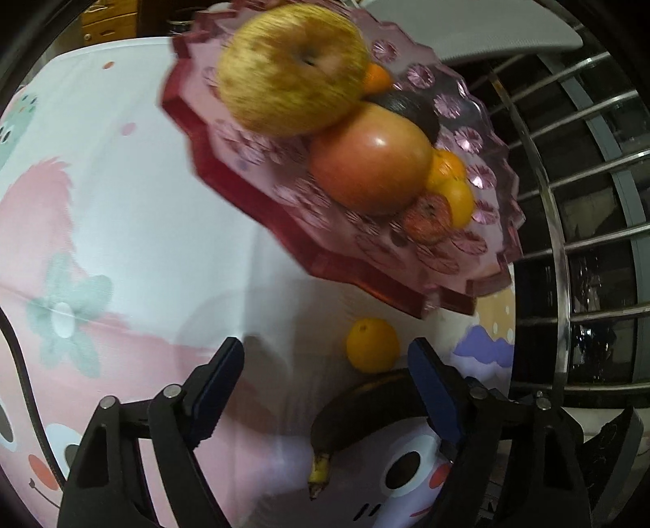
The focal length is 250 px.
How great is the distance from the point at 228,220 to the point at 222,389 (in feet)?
0.301

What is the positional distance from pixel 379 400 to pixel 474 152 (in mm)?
227

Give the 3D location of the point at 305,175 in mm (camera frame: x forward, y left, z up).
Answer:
(129, 10, 55)

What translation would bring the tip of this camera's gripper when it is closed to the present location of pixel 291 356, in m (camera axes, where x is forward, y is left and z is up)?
(0.006, 0.018, -0.011)

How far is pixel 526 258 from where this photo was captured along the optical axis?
343mm

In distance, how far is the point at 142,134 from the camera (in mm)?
113

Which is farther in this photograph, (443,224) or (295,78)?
(443,224)

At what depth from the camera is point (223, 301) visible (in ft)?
0.414

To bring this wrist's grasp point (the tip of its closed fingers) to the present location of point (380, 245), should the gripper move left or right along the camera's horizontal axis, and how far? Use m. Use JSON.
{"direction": "right", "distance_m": 0.027}

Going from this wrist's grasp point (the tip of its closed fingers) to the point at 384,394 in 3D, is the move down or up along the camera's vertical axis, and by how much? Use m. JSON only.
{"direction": "down", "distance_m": 0.032}

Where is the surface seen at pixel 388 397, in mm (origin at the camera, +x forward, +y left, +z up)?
(128, -37, -69)

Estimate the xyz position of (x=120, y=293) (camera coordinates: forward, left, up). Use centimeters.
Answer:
(10.2, 11.0, -0.9)

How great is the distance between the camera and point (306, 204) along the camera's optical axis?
0.106 metres

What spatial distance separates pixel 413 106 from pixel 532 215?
37.6 centimetres

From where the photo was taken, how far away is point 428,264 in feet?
0.396

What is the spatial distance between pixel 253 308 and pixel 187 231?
0.057 metres

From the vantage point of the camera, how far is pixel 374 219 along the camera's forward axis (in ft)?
0.458

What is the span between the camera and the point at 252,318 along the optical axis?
131mm

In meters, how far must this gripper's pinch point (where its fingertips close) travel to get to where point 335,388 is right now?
0.038

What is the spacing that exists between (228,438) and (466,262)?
17.2 cm

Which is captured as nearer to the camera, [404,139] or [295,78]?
[295,78]

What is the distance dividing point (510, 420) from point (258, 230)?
0.488 ft

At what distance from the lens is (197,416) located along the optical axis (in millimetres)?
62

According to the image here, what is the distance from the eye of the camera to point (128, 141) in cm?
10.9

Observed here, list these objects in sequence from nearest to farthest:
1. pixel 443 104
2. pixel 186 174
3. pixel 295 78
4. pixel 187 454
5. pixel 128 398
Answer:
1. pixel 187 454
2. pixel 295 78
3. pixel 128 398
4. pixel 186 174
5. pixel 443 104

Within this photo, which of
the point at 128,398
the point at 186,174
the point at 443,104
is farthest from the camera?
the point at 443,104

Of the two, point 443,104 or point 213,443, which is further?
point 443,104
